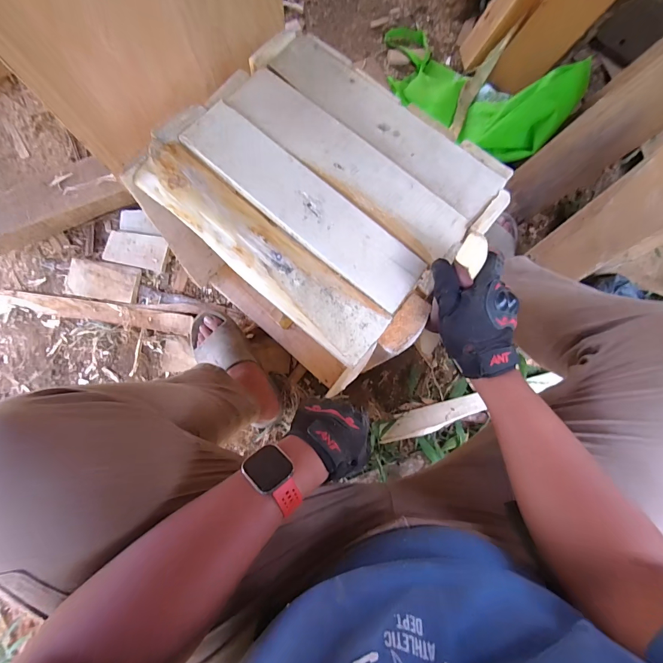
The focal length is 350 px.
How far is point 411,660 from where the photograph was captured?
22.7 cm

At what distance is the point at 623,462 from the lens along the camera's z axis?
0.394 m

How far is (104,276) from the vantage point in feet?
2.777

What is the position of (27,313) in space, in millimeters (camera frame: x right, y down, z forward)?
(-761, -46, 870)

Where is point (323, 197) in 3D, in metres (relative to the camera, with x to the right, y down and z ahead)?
(-0.011, -0.190, 0.491)

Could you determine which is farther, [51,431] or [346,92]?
[346,92]

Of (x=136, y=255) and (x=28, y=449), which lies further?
(x=136, y=255)

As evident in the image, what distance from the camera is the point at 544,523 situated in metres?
0.361

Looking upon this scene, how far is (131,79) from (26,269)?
23.16 inches

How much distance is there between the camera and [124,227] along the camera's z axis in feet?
2.868

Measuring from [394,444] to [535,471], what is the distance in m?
0.417

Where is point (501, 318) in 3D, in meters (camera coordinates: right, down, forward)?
(0.199, -0.016, 0.408)

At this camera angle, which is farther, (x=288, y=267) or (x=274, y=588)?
(x=288, y=267)

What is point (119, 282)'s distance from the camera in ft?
2.767

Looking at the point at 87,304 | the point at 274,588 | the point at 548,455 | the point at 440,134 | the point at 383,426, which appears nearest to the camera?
the point at 274,588

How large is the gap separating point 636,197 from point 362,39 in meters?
0.863

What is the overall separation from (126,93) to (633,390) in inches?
35.56

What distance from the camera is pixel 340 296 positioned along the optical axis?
46.1 cm

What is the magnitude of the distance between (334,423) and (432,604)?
0.184 m

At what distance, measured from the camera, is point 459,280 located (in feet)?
1.373

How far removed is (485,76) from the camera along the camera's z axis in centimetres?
93.3

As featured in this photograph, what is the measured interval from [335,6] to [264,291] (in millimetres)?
1094

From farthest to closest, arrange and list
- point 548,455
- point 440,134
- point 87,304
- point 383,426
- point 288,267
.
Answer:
point 87,304, point 383,426, point 440,134, point 288,267, point 548,455
